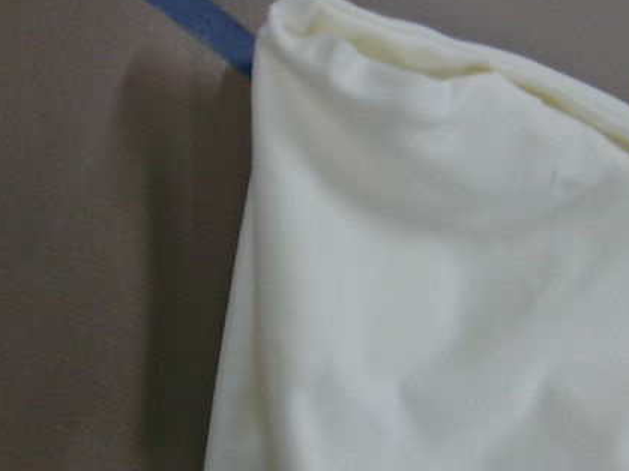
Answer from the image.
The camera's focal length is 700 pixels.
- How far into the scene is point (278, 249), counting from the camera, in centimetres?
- 17.0cm
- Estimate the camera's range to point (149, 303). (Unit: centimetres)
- 15.5cm
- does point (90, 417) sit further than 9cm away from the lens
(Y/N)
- Y
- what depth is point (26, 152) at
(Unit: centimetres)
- 13.7cm
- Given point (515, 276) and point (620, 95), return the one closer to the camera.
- point (515, 276)
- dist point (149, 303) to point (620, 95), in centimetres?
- 19.8cm
